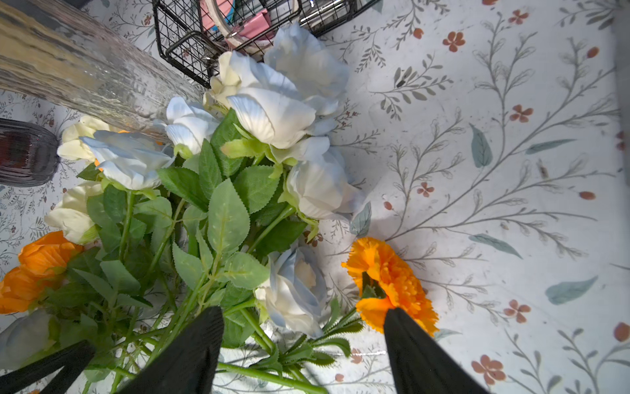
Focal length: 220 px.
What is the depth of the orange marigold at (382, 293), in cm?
15.8
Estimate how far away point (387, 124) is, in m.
0.209
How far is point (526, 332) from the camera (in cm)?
16.3
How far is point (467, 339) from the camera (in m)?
0.174
